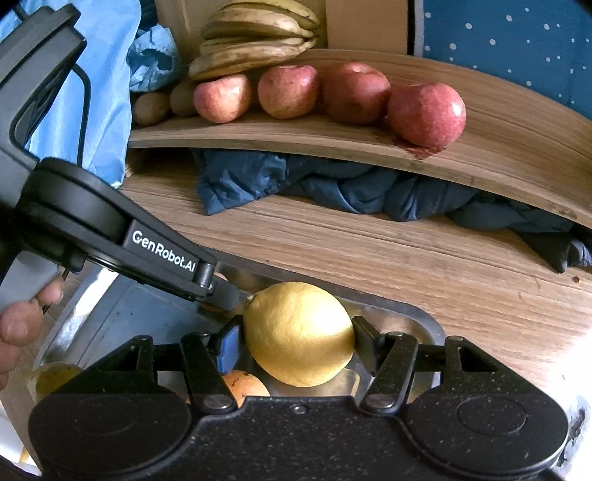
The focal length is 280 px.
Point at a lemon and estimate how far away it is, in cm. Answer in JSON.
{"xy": [299, 331], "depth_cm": 11.6}
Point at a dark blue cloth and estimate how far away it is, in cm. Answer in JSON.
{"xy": [233, 177], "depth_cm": 26.4}
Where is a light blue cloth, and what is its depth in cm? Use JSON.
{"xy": [152, 56], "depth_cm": 25.3}
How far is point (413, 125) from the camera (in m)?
0.19
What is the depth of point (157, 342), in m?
0.18
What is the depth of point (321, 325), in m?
0.12
